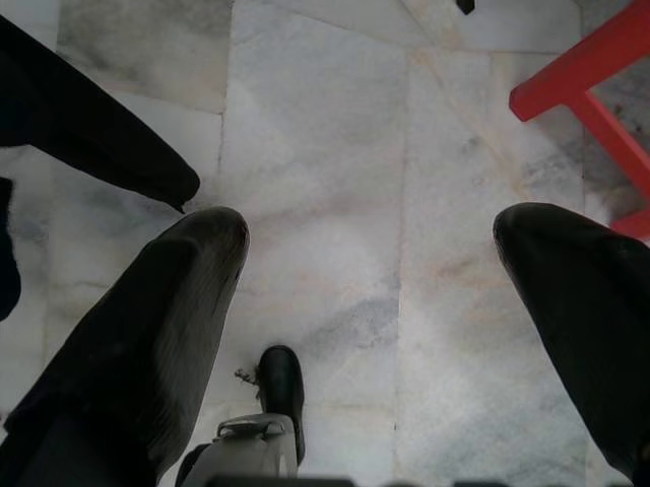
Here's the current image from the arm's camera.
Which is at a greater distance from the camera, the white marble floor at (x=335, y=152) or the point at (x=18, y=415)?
white marble floor at (x=335, y=152)
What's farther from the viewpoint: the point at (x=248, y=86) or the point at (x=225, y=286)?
point at (x=248, y=86)
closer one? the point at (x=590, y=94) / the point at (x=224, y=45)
point at (x=590, y=94)
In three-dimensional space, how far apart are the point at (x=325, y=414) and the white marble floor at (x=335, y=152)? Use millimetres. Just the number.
440
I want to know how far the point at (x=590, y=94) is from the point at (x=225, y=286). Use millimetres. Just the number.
695
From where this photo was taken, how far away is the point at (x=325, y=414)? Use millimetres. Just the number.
666
